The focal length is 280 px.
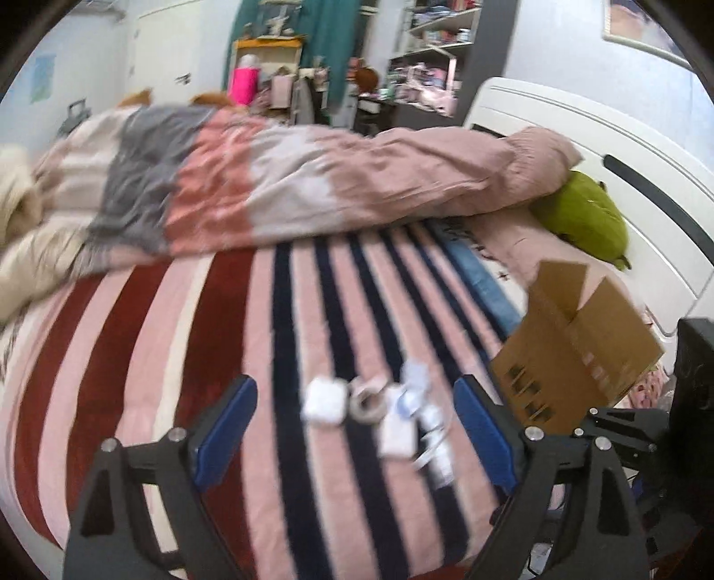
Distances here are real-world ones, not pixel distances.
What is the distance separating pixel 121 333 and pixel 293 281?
27.2 centimetres

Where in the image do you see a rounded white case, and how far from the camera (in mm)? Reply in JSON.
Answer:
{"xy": [325, 399], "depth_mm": 265}

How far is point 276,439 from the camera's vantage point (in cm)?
23.4

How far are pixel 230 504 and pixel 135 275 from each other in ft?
1.240

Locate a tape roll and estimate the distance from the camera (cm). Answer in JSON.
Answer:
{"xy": [367, 398], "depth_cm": 28.3}

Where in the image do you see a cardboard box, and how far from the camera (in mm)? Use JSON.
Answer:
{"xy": [576, 362], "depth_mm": 188}

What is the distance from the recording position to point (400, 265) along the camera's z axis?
496 mm

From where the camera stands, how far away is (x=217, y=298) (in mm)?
353

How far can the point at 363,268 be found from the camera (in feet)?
1.538

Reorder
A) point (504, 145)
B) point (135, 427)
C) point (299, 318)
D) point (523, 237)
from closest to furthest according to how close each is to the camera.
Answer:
point (135, 427) → point (299, 318) → point (504, 145) → point (523, 237)

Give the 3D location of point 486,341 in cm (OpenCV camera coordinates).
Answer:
(20.2, 6.1, 38.7)

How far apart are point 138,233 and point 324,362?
1.281 feet

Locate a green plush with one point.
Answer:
[585,214]

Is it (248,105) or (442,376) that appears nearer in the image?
(442,376)

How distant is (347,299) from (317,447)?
22.2 cm

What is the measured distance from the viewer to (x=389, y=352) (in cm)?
34.5

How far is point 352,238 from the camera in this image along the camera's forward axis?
21.29 inches

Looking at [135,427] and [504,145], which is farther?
[504,145]

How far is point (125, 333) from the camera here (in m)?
0.267

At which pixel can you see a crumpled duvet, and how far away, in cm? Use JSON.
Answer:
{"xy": [313, 192], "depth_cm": 46.0}

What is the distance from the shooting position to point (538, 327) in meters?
0.250

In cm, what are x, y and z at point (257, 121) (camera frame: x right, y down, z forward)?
(-24.5, -45.2, 54.7)
